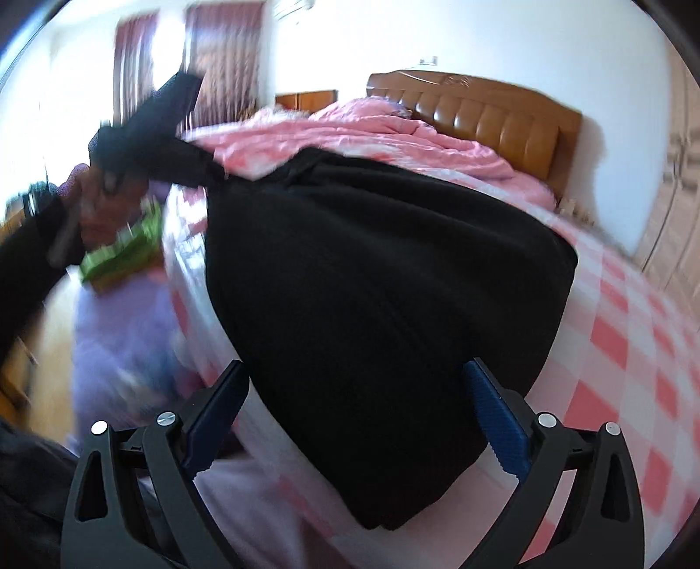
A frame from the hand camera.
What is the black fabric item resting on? A bed
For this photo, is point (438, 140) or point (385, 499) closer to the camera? Point (385, 499).
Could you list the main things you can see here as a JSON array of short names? ["black fabric item", "bed", "checked bedsheet", "pink bedding", "brown headboard", "curtains", "gripper fingers", "hand", "green item"]
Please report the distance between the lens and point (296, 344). Approximately 12.1 cm.
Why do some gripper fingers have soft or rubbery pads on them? Soft pads add grip and help avoid damaging the things being held.
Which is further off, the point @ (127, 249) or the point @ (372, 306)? The point @ (127, 249).
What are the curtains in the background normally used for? Blocking light and giving privacy
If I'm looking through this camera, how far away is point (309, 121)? Approximately 120.5 cm.
